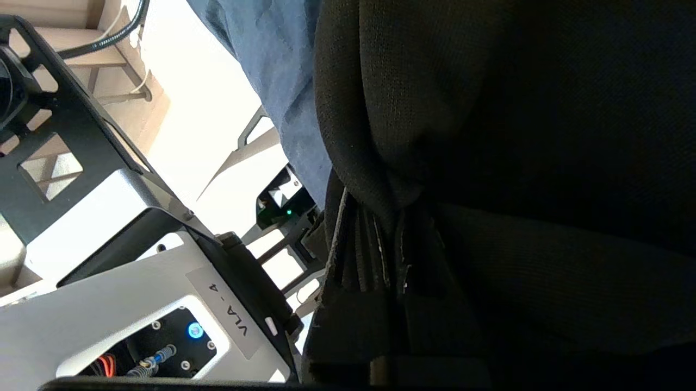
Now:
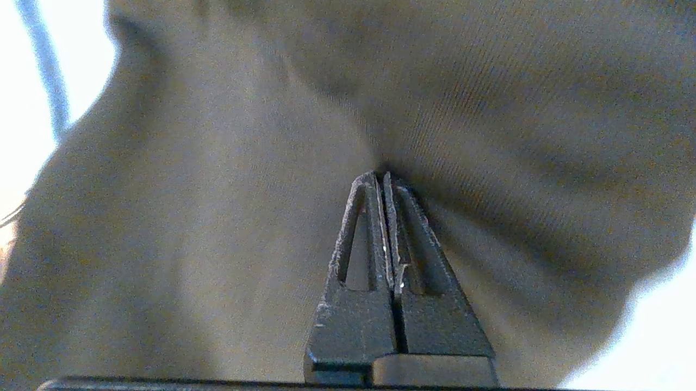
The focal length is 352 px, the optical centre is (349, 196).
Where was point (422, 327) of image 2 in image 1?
on the gripper
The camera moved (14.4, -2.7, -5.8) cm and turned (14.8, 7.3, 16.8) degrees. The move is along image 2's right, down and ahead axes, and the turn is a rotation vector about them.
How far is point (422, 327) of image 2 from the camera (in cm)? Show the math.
Match in image 1: it moves with the camera, so can't triangulate
Estimated depth ≈ 7.3 cm
